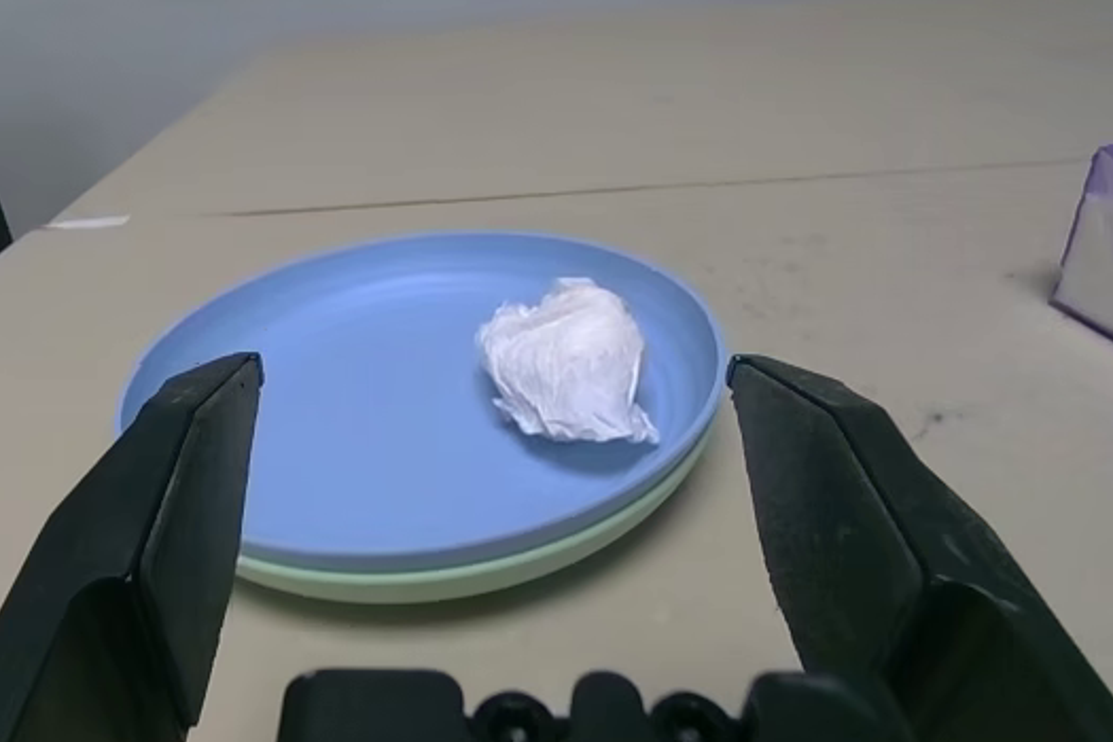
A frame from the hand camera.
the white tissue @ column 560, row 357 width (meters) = 0.05
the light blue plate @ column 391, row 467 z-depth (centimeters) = 27
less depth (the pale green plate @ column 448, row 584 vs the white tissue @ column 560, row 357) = pale green plate
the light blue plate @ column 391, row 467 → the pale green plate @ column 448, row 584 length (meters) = 0.07
